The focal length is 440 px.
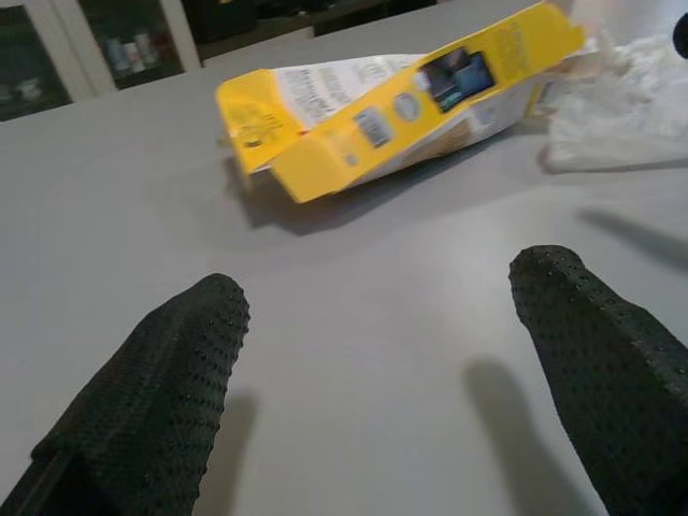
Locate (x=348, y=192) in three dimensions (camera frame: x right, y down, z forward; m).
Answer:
(0.002, -0.035, 0.229)

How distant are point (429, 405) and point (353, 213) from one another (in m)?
0.112

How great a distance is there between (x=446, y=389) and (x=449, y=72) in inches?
6.45

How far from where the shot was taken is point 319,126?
198 millimetres

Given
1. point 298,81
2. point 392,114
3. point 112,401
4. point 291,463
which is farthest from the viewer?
point 298,81

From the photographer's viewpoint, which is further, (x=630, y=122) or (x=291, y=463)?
(x=630, y=122)

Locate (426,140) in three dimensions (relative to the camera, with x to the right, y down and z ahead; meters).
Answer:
(0.039, -0.058, 0.211)

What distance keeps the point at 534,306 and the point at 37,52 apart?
1.355m

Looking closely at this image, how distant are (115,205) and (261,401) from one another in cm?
18.6

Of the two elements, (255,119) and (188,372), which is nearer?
(188,372)

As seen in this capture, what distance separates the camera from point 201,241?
8.45 inches

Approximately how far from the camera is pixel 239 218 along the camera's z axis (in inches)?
8.92

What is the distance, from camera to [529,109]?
0.253 metres

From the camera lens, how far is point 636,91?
0.243 meters

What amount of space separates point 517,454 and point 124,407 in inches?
3.65

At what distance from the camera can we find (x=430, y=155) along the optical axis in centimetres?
22.6

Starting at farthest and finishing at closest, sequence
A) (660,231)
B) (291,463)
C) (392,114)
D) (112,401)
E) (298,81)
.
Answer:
(298,81) > (392,114) > (660,231) > (291,463) > (112,401)

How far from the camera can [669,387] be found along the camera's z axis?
5.9 centimetres

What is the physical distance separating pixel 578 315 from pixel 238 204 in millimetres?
194

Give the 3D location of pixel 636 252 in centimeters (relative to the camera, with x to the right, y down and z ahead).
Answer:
(10.9, -0.3, 16.2)

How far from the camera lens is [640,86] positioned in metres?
0.248

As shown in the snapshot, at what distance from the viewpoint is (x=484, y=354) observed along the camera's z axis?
134mm

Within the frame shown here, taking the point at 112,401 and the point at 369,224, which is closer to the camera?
the point at 112,401
